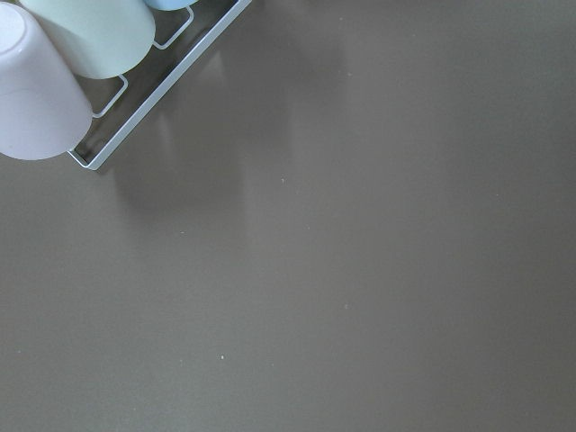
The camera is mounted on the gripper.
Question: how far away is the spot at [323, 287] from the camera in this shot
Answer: 0.371 metres

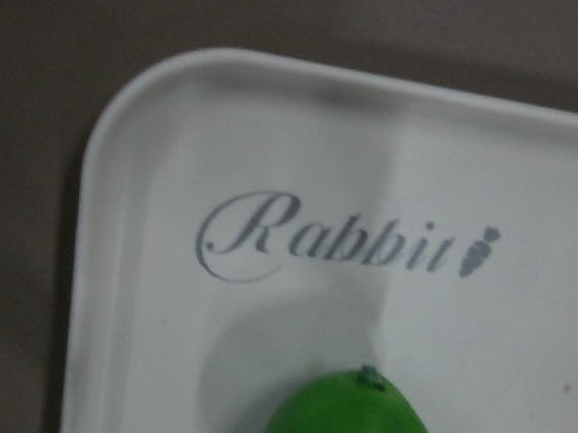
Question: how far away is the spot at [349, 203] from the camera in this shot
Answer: 0.168 metres

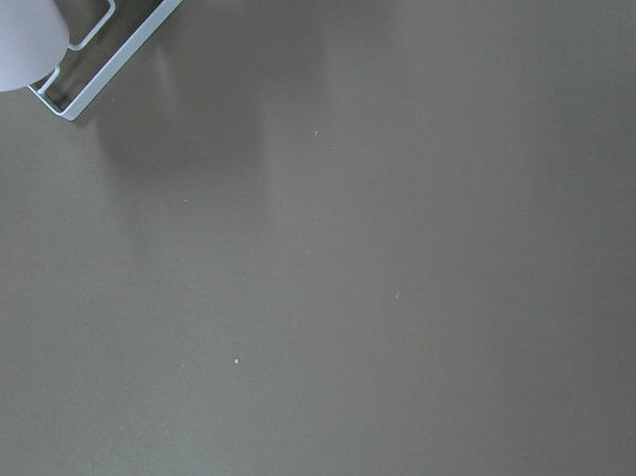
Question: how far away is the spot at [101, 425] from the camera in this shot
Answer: 0.389 metres

